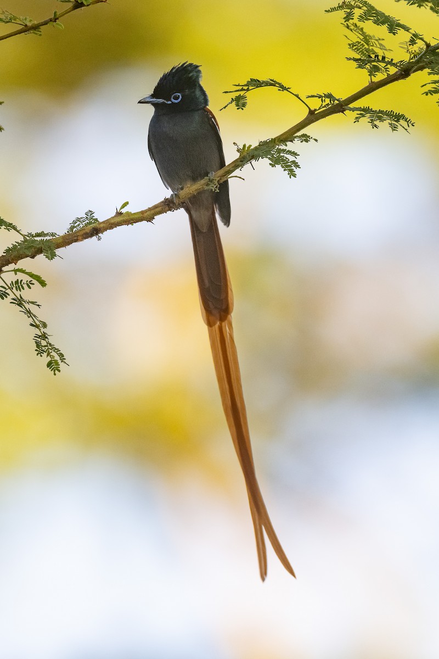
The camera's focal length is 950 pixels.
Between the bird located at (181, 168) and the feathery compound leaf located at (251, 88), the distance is 17.2 cm.
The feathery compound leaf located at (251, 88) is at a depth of 53.0 cm.
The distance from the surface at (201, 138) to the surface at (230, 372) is 19.2 cm.
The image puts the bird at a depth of 69.4 cm.
